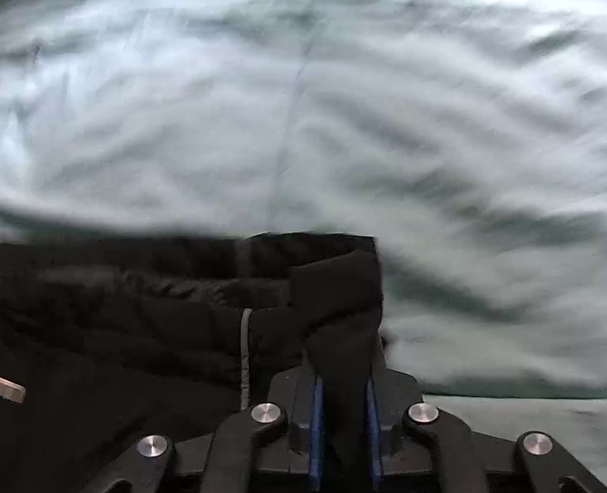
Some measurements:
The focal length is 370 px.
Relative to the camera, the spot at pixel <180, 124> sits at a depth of 27.7 cm.
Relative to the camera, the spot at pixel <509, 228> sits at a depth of 21.3 cm.
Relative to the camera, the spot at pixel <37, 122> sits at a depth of 30.8 cm.
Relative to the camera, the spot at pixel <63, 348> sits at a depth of 21.0 cm.
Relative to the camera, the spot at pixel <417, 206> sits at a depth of 22.9 cm.
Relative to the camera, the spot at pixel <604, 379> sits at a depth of 16.4 cm.
